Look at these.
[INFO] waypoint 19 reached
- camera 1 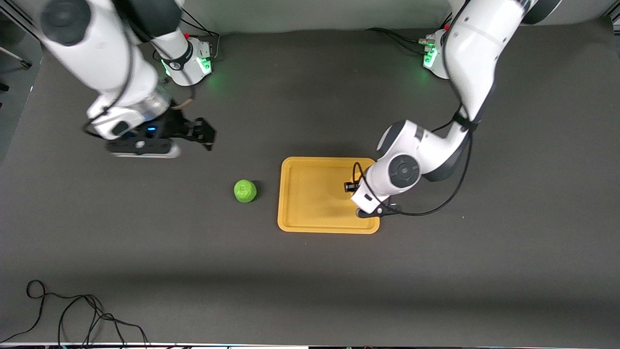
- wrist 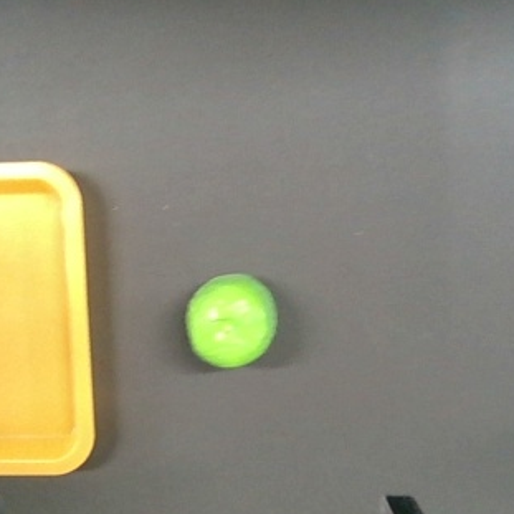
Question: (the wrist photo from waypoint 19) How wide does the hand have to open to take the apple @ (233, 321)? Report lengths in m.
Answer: To fit around the apple @ (233, 321), the fingers should spread 0.071m.

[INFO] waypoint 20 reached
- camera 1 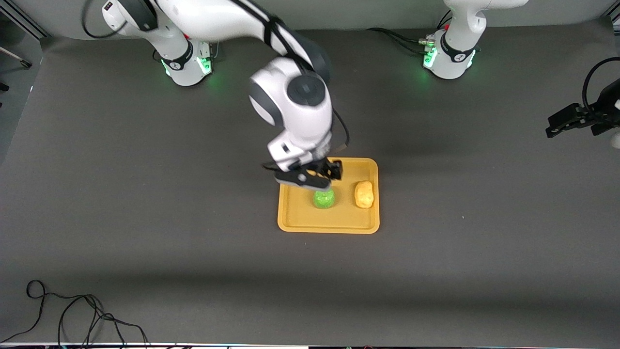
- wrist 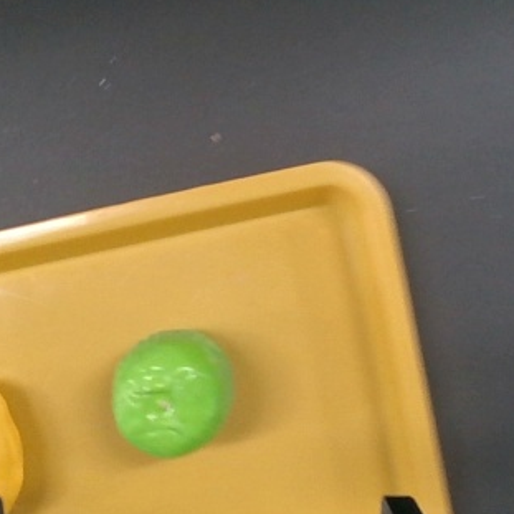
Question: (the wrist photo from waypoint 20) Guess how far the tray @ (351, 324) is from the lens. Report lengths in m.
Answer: The estimated depth of the tray @ (351, 324) from the camera is 0.406m.

